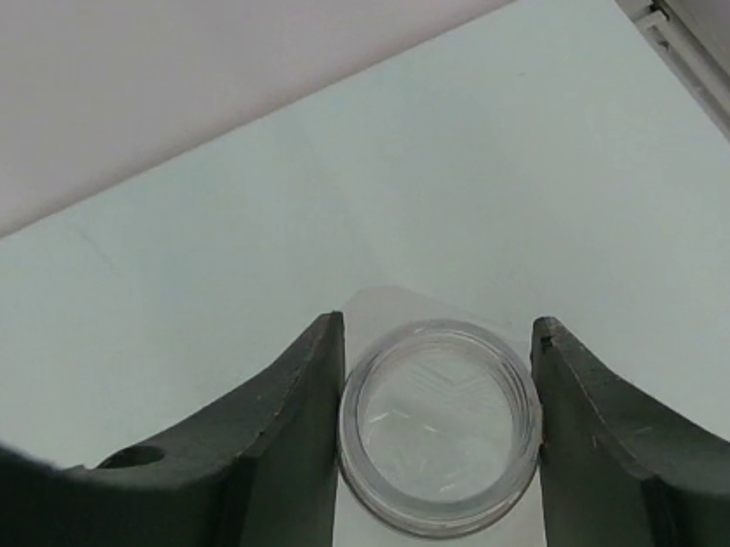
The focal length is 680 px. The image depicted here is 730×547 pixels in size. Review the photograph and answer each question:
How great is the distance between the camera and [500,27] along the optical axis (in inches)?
19.81

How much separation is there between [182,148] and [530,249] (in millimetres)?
266

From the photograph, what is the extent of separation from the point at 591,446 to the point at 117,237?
46.1 cm

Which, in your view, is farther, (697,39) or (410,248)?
(697,39)

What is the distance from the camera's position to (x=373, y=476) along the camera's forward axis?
14.2 cm

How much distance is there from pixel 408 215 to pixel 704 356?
8.14 inches

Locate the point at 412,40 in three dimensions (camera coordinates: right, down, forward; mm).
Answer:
(36, -177, 514)

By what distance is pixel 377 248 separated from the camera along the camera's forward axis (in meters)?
0.455

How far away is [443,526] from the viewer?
14.0cm

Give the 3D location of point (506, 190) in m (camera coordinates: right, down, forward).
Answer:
(0.095, -0.056, 0.451)

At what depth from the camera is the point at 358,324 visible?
1.430 feet

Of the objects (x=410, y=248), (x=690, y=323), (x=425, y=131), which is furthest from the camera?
(x=425, y=131)

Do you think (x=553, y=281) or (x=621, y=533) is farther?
(x=553, y=281)

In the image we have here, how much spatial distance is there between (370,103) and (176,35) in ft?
0.457

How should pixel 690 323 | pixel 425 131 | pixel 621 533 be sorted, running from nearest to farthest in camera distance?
pixel 621 533 < pixel 690 323 < pixel 425 131

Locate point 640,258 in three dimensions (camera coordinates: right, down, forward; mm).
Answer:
(174, -9, 414)

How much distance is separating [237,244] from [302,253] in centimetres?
4.7

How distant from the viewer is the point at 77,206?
0.517 m

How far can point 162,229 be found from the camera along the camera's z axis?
49.4 centimetres

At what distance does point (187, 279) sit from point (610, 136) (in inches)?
11.97

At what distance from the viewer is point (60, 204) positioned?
1.704 feet

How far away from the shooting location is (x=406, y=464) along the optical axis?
0.150 metres

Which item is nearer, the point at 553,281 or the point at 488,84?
the point at 553,281
